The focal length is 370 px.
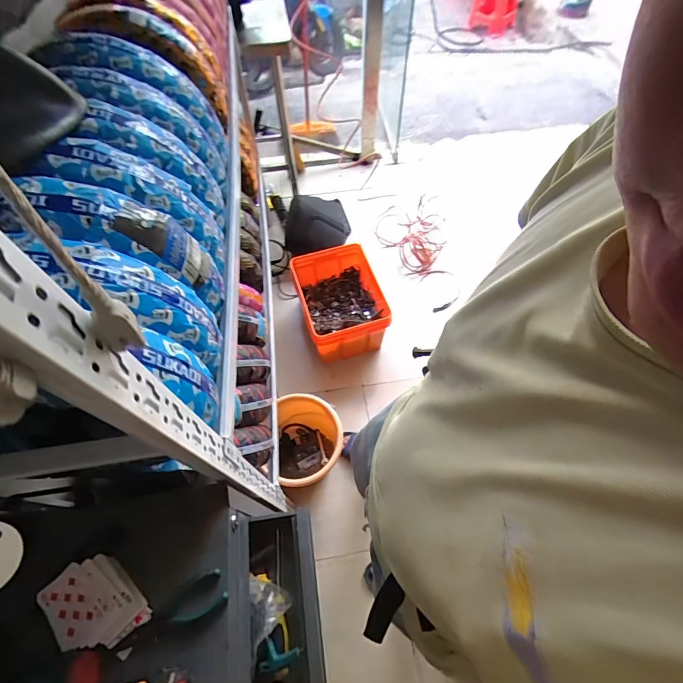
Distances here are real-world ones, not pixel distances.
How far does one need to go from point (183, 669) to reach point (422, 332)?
54.71 inches

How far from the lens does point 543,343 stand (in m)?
0.212

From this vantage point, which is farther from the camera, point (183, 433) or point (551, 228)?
point (183, 433)

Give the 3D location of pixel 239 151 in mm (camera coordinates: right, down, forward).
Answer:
(-369, -688, 1356)

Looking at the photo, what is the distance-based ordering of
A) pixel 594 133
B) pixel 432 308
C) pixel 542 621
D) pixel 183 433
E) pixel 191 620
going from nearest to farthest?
pixel 542 621
pixel 594 133
pixel 183 433
pixel 191 620
pixel 432 308

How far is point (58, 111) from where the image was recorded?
515 millimetres

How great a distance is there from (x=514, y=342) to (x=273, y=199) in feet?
6.658

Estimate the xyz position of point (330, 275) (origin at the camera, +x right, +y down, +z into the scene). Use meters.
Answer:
(-0.048, -0.291, 1.654)

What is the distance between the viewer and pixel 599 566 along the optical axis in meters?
0.151

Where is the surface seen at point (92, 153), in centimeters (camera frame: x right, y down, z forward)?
(-33.8, -25.5, 50.8)

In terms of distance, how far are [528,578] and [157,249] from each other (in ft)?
1.705

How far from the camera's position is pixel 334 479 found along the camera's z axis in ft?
4.273

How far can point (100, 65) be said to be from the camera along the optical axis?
2.016 feet

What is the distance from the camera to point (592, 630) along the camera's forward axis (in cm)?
14.8

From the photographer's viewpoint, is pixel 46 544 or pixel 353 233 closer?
pixel 46 544

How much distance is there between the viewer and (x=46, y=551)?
20.71 inches

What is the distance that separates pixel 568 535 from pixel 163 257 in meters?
0.523

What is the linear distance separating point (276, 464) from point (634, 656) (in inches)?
38.40

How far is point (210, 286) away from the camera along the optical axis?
1.950 ft

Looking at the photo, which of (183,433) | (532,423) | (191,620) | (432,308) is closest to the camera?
(532,423)

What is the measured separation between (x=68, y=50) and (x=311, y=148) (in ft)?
5.611

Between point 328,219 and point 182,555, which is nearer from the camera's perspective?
point 182,555

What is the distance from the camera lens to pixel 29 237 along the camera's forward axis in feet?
1.301
